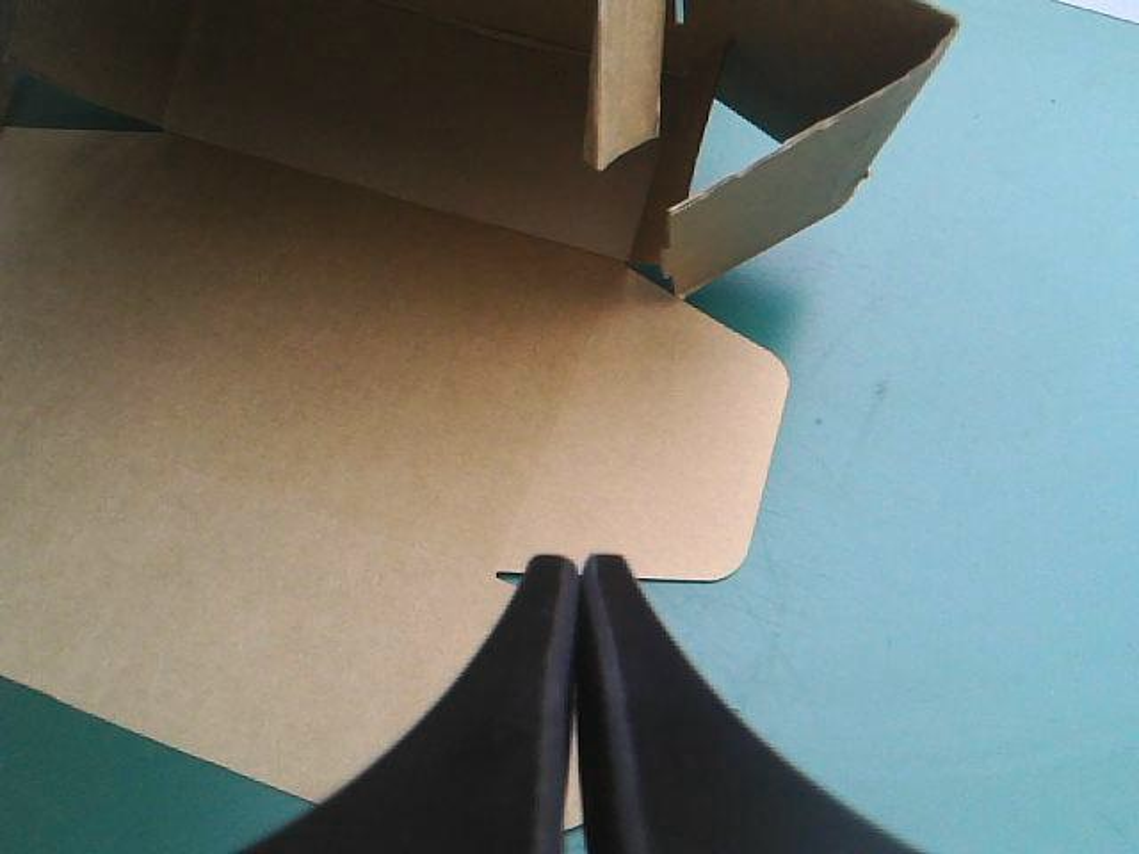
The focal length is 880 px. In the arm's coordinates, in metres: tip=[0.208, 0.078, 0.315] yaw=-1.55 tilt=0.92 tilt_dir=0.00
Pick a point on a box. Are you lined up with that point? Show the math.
Box: at (319, 410)
Going straight down, the gripper lands at: (539, 819)
Gap right in the picture ≈ -0.109 m
Gap up in the picture ≈ 0.169 m
Picture right, in the arm's axes = (cos(yaw), sin(yaw)) = (cos(-1.55), sin(-1.55)) = (0.021, -1.000)
Picture up, in the arm's axes = (-sin(yaw), cos(yaw)) = (1.000, 0.021)
Move = gap right * picture right + gap up * picture up = -0.109 * (0.021, -1.000) + 0.169 * (1.000, 0.021) = (0.167, 0.113) m
Target = tip + move = (0.208, 0.078) + (0.167, 0.113) = (0.375, 0.191) m
Length of the move = sqrt(0.167^2 + 0.113^2) = 0.202 m
Lined up (within 0.02 m)? 0.202 >= 0.02, so no
